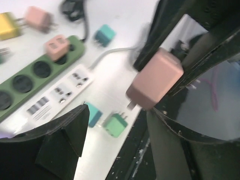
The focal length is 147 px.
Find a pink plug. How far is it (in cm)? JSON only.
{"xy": [155, 78], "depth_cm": 11.4}
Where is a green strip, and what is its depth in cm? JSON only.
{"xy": [22, 80], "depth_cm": 27.5}
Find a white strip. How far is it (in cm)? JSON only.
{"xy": [60, 93], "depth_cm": 30.1}
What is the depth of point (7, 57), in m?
0.296
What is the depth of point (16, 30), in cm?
29.3
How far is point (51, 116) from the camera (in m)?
0.285
